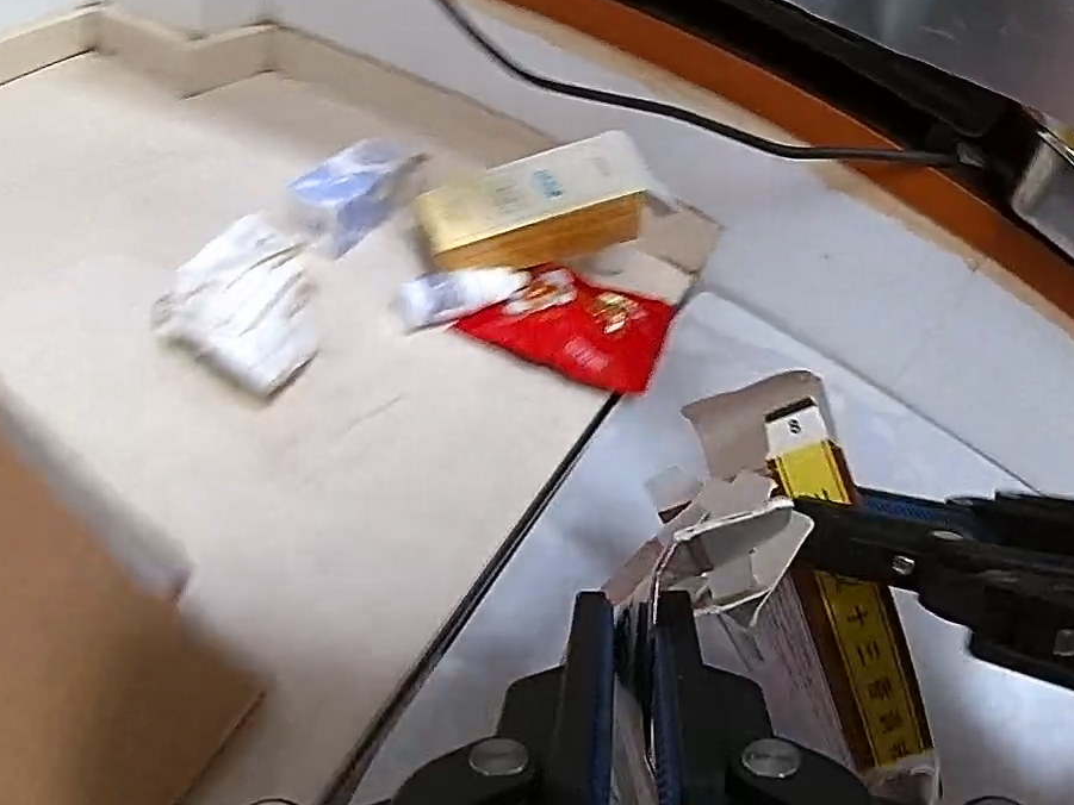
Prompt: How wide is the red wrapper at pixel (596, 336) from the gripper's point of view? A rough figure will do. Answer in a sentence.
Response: The red wrapper at pixel (596, 336) is roughly 8 cm across.

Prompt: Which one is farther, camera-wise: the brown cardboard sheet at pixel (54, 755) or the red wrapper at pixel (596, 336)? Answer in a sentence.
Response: Between the red wrapper at pixel (596, 336) and the brown cardboard sheet at pixel (54, 755), the one that lies farther from the camera is the red wrapper.

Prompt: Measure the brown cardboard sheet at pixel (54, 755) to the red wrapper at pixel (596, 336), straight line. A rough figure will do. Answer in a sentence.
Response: A straight line from the brown cardboard sheet at pixel (54, 755) to the red wrapper at pixel (596, 336) would be 30 cm long.

